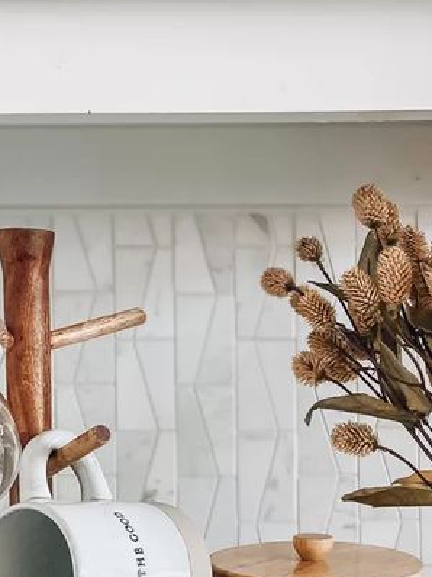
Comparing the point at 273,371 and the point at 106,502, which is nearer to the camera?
the point at 106,502

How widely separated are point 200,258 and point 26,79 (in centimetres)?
40

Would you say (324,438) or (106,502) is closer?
(106,502)

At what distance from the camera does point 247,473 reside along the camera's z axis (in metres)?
1.19

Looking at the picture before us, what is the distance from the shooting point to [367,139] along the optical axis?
3.91 feet

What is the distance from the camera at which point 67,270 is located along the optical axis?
1217 millimetres

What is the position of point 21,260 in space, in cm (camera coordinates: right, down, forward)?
(-14, -2, 92)

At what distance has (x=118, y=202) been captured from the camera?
120 cm

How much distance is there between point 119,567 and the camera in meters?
0.81

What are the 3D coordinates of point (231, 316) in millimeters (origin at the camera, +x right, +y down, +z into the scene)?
(15, 28, 1204)

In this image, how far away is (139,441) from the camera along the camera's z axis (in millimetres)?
1201

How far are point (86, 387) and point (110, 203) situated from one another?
0.18m

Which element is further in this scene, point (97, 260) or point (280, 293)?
point (97, 260)

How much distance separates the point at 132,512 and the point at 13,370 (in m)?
0.15

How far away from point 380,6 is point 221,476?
20.9 inches

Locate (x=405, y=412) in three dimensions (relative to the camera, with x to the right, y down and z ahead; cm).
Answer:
(14, 9, 87)

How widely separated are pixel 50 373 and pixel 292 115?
0.26m

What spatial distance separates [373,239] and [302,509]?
1.28 feet

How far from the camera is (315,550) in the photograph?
2.93 feet

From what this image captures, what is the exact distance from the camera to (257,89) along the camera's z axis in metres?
0.83

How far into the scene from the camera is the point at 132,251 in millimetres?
1214
